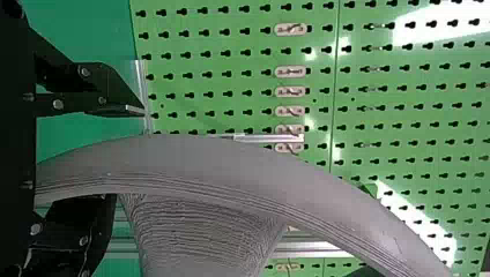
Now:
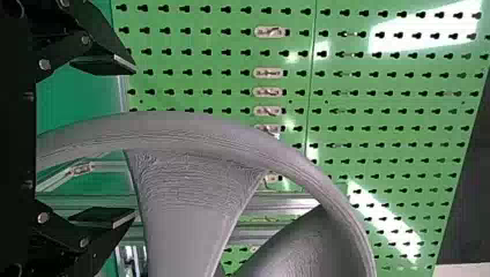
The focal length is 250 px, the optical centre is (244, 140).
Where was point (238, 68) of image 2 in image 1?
[259, 68]
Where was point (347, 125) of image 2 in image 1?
[376, 123]
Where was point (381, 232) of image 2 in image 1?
[417, 236]
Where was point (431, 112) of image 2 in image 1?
[471, 106]
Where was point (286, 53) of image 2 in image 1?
[308, 50]
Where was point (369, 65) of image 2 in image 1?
[399, 58]
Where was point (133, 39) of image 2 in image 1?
[152, 45]
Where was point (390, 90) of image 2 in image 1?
[423, 84]
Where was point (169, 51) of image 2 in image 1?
[188, 54]
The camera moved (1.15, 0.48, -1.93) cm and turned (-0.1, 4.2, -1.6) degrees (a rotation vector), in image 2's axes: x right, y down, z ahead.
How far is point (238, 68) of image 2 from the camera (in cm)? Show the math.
In image 1: (259, 68)
Lens distortion: small
Corrected for the turn = (259, 68) rotated by (0.1, -4.2, 1.6) degrees = (243, 68)
Parallax in x = 243 - 238 = 5 px, too small to triangulate
Depth ≈ 64.5 cm
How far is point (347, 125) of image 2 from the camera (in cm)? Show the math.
In image 1: (376, 123)
Lens distortion: small
Corrected for the turn = (376, 123) rotated by (0.1, -4.2, 1.6) degrees = (354, 126)
Parallax in x = 354 - 347 = 7 px, too small to triangulate
Depth ≈ 70.4 cm
